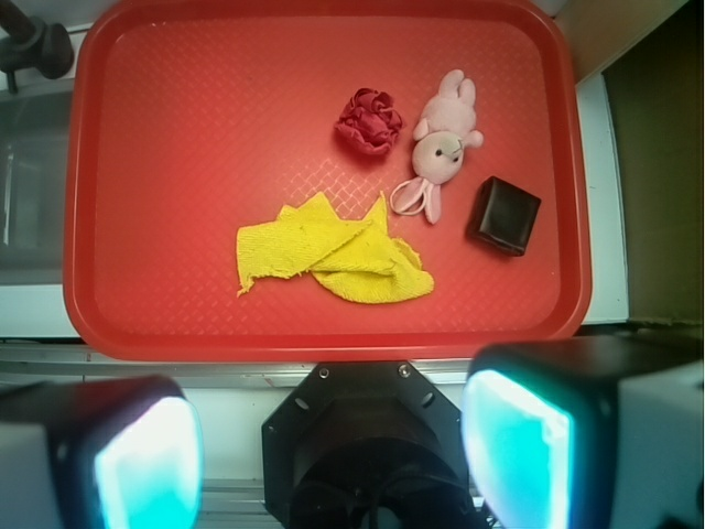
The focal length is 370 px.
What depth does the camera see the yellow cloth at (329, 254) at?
The camera is 27.0 cm from the yellow cloth at (329, 254).

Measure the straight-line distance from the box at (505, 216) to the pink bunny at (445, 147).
It comes to 6.7 cm.

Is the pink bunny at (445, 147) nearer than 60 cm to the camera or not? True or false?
true

